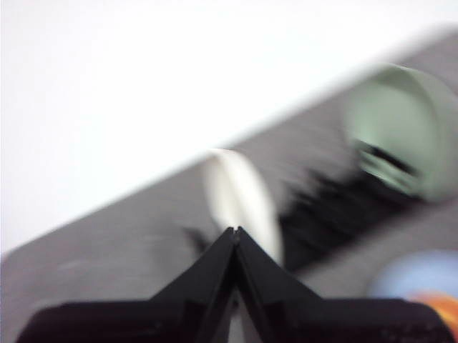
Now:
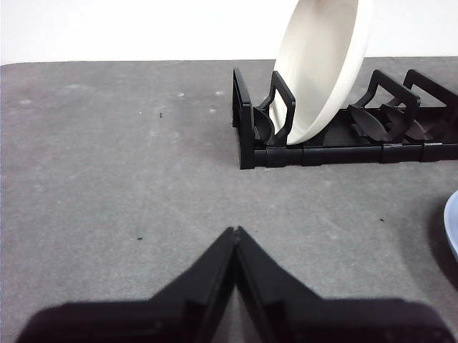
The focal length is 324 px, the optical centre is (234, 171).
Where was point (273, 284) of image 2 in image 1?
on the gripper
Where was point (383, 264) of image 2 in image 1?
out of view
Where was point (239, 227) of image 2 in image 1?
on the gripper
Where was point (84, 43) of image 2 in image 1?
[57, 214]
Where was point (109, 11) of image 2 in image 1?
[67, 184]
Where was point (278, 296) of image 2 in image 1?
on the gripper
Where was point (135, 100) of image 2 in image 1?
[120, 263]
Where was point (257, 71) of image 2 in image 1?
[205, 181]
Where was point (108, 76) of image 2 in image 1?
[89, 240]
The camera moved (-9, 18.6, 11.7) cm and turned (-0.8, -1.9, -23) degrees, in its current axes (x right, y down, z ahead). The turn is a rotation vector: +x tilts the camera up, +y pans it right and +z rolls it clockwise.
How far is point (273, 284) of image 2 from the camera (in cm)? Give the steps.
Same point in image 1: it moves with the camera, so can't triangulate
Depth ≈ 8.4 cm
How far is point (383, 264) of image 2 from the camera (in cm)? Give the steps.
Same point in image 1: out of view, so can't triangulate
Depth ≈ 25.8 cm
